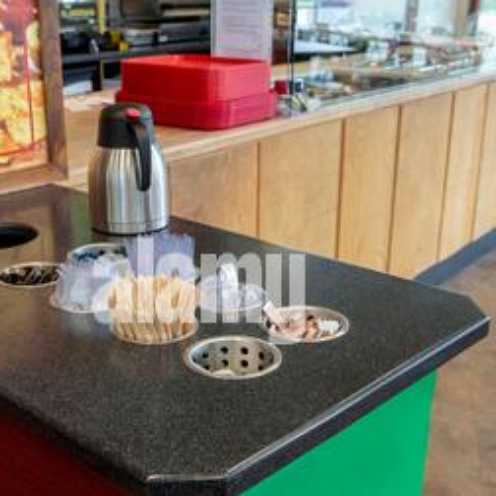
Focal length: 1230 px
> Who's farther from the camera here, the thermos black lid or the red plastic container located at x=207, y=111?
The red plastic container
> Who's farther from the camera here, the surface at x=327, y=187 or the stainless steel thermos?
The surface at x=327, y=187
> Who's farther from the camera here, the surface at x=276, y=219 or the surface at x=67, y=319?
The surface at x=276, y=219
> At what distance from the camera does the surface at x=337, y=164 appear, in centimetres? A rough figure will do. Say it as you would aloud.
Three hundred seventy-nine centimetres
> What's the spatial distance between the red plastic container located at x=207, y=111 and the thermos black lid located at x=123, y=124, in centimetres? A rough figure will do. Say it as you would aloud.
Eighty-six centimetres
> Please estimate how far the stainless steel thermos located at x=126, y=174 lies from the surface at x=276, y=219. [centimetres] A rough figure will do. Say it as you would aloud.
One hundred twenty-five centimetres
